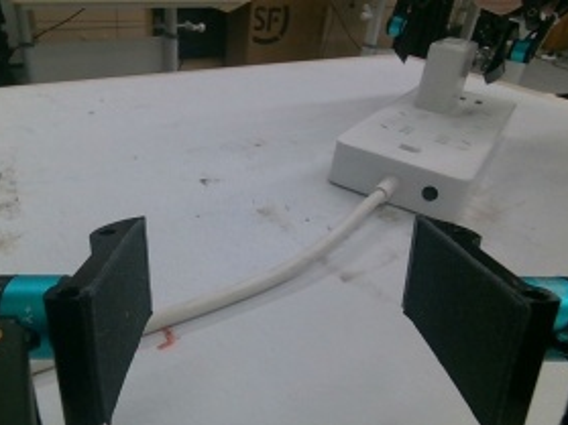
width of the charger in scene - 0.031 metres
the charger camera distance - 0.343 metres
